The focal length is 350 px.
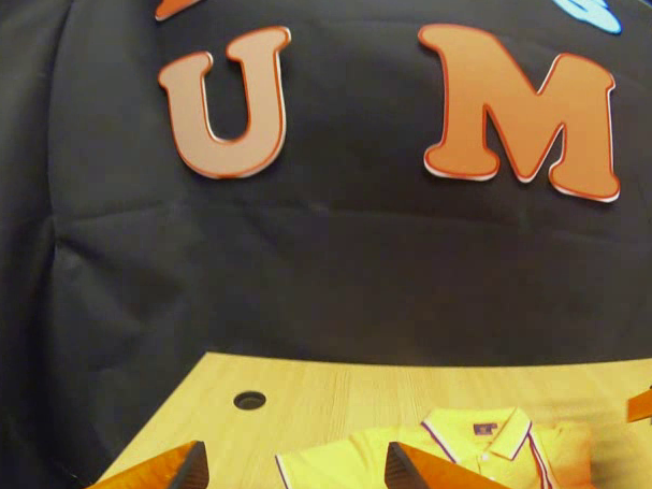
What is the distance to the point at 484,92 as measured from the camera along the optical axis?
48.9 cm

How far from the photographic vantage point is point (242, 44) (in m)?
0.495

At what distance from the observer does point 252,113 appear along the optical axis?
1.773ft

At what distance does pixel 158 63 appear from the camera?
520 millimetres

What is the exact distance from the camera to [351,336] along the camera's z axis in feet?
2.165

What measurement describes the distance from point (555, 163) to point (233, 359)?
2.415 ft

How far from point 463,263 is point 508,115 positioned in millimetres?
318

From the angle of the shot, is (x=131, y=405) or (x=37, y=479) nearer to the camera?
(x=37, y=479)

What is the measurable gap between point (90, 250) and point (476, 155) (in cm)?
80.7

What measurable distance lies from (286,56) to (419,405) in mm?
687

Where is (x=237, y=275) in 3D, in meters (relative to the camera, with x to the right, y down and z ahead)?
(-0.168, 0.066, 0.640)

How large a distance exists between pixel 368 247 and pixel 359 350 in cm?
24.9

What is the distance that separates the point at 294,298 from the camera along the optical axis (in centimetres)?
64.5

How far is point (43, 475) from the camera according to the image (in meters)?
0.380

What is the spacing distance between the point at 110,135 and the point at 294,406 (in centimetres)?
67.7

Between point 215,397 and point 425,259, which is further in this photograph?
point 425,259

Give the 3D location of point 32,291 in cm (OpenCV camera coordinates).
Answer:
(-61.8, 8.2, 52.8)

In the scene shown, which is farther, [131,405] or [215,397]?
[131,405]

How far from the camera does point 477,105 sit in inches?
19.66

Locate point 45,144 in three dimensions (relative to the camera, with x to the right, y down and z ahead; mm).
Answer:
(-619, -301, 564)

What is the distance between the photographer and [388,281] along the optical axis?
618mm
